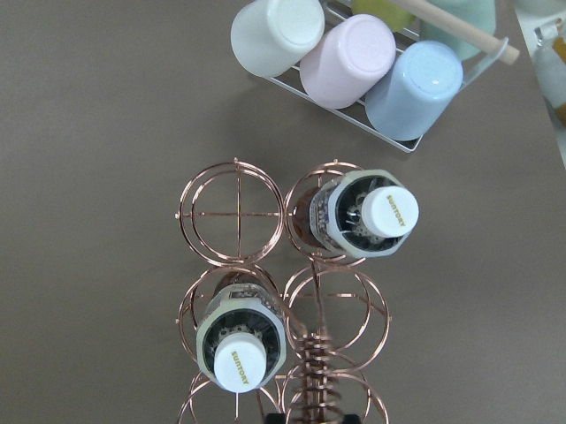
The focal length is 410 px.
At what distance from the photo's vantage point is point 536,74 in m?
0.56

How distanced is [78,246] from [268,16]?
37.1 centimetres

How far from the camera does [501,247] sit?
1.675ft

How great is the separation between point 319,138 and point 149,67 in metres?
0.24

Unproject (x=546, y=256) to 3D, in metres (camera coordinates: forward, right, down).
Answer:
(0.509, 0.326, 0.052)

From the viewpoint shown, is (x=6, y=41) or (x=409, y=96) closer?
(x=409, y=96)

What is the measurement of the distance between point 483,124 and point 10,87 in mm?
606

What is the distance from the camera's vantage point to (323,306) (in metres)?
0.52

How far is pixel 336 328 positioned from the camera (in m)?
0.52

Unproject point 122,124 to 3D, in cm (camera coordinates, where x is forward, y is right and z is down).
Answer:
(52.7, -20.6, -11.5)

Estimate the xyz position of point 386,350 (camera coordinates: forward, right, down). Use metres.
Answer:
(0.517, 0.130, 0.171)

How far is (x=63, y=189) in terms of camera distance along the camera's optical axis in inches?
20.85

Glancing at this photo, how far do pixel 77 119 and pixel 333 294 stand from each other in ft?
1.30

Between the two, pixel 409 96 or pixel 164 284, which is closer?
pixel 409 96

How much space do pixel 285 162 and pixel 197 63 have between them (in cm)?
16.8

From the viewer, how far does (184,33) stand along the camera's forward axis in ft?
1.72

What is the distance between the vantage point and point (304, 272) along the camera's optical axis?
52.0 cm

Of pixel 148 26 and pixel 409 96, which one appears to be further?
pixel 148 26

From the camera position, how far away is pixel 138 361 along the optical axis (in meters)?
0.53

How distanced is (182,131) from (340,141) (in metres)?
0.20

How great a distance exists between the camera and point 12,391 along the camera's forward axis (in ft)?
1.75
